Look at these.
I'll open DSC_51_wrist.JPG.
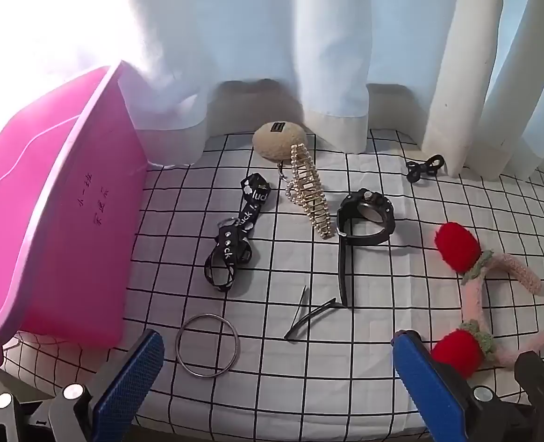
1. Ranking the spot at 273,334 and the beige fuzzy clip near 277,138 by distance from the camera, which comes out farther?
The beige fuzzy clip near 277,138.
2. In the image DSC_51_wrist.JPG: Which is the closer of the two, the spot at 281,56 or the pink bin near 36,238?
The pink bin near 36,238.
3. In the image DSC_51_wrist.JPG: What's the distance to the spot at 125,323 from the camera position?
298 mm.
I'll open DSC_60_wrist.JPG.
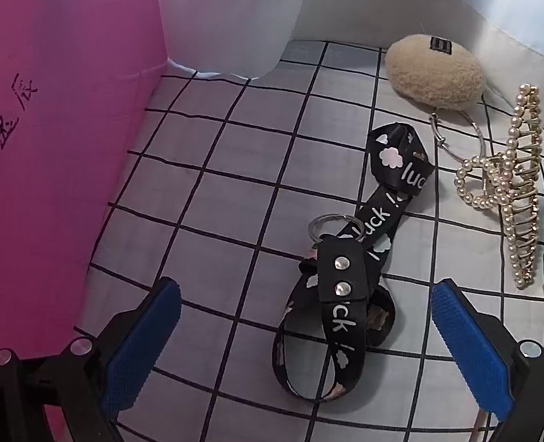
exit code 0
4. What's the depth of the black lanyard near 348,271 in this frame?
138 mm.
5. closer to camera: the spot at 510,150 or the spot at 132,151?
The spot at 510,150.
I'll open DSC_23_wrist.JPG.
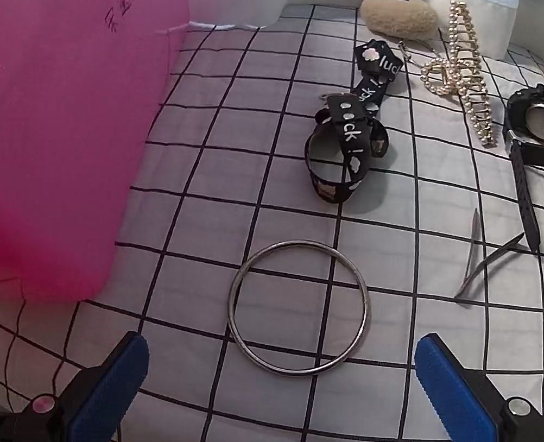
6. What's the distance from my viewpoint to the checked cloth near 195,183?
203 mm.
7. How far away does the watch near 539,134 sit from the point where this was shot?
203 mm.
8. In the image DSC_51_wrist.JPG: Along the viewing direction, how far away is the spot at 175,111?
354 mm.
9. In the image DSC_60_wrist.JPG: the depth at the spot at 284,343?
145 mm.
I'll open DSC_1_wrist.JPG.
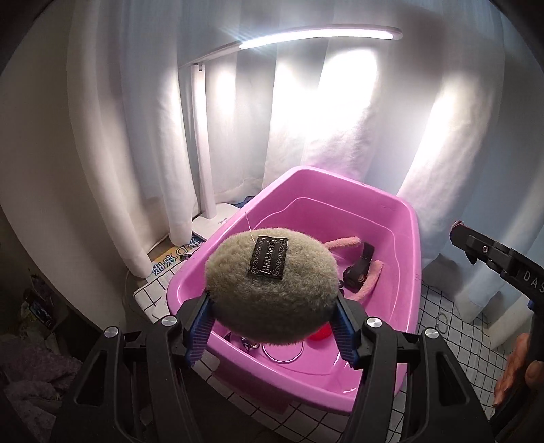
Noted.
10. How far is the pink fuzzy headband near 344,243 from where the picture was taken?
410 mm.
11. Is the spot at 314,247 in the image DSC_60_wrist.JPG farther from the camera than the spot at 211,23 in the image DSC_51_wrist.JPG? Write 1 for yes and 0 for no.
0
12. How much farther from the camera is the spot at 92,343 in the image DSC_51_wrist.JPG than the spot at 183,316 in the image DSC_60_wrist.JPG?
86 mm.
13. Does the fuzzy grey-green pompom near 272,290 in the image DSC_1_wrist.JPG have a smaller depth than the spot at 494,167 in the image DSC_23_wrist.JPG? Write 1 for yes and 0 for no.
1
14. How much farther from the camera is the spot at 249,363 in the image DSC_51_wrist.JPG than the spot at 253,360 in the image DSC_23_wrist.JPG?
117 mm.
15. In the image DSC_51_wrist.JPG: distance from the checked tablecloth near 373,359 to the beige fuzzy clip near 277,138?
299 mm.
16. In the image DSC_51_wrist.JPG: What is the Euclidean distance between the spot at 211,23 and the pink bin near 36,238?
326 mm.
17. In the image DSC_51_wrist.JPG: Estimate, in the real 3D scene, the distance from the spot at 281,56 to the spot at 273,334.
355 mm.
